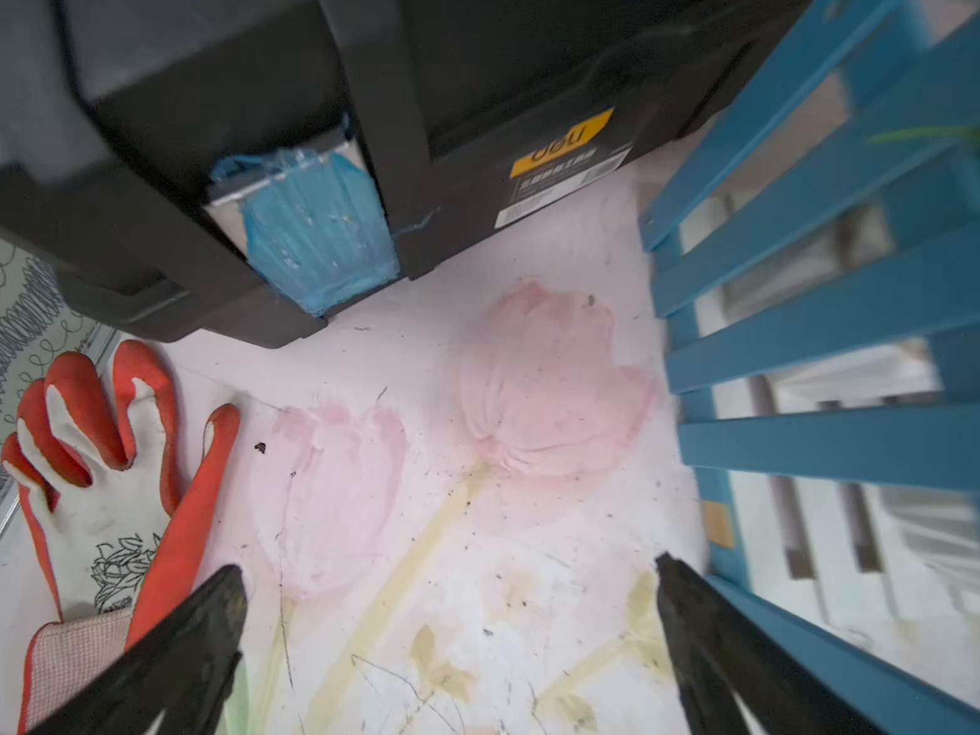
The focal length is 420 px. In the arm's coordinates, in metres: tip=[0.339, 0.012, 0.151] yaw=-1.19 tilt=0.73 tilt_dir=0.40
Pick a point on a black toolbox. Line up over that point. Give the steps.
Black toolbox: at (57, 104)
Spot straight below the gripper: (458, 519)
Offset right in the picture: about -0.078 m
Offset up in the picture: about 0.090 m
Picture right, in the arm's axes = (cos(yaw), sin(yaw)) = (cos(-1.19), sin(-1.19)) = (0.372, -0.928)
Picture up, in the arm's axes = (-sin(yaw), cos(yaw)) = (0.928, 0.372)
Move = offset right * picture right + offset up * picture up = -0.078 * (0.372, -0.928) + 0.090 * (0.928, 0.372) = (0.055, 0.106) m
New position = tip + move = (0.339, 0.012) + (0.055, 0.106) = (0.394, 0.118) m
Distance to move = sqrt(0.055^2 + 0.106^2) = 0.119 m
Lined up to begin with (within 0.02 m)? 0.119 >= 0.02, so no
